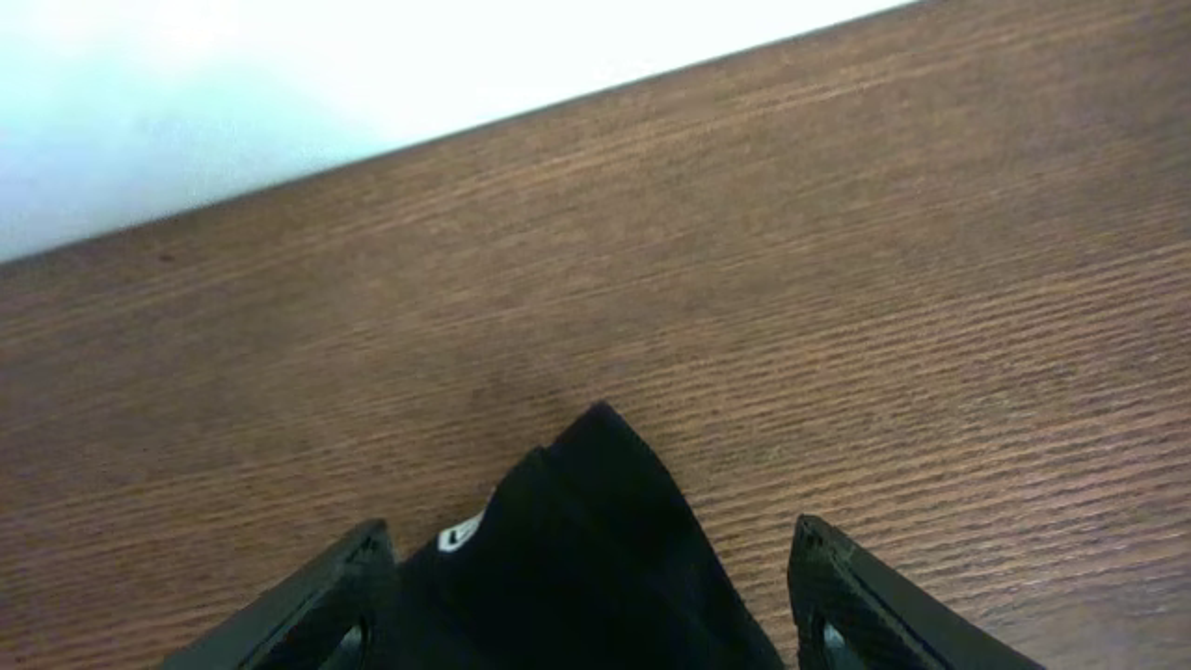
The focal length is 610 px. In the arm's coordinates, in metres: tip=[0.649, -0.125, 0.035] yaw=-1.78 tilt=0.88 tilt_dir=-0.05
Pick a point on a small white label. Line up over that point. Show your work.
Small white label: pixel (453, 538)
Going straight down, the gripper lands at: (615, 560)
Gap right in the image ≈ -0.035 m
Gap up in the image ≈ 0.004 m
Image right, in the arm's axes = (cos(yaw), sin(yaw)) = (cos(-1.78), sin(-1.78)) = (-0.208, -0.978)
Image up, in the arm's axes = (-sin(yaw), cos(yaw)) = (0.978, -0.208)
Move = gap right × image right + gap up × image up = -0.035 × (-0.208, -0.978) + 0.004 × (0.978, -0.208) = (0.011, 0.033) m
Target = tip + move = (0.649, -0.125) + (0.011, 0.033) = (0.660, -0.092) m
Length of the move = √(0.011² + 0.033²) = 0.035 m
Lined up already (within 0.02 m)? 0.035 ≥ 0.02, so no
